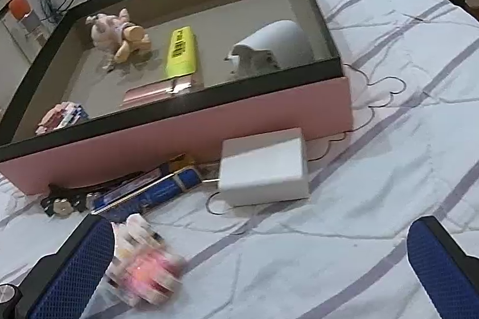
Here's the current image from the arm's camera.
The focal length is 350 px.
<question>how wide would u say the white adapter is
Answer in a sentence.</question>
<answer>A grasp on the white adapter requires a jaw opening of about 0.051 m.</answer>
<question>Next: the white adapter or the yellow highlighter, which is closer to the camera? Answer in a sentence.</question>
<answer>Comparing how far the white adapter and the yellow highlighter are from the camera, the nearer is the white adapter.</answer>
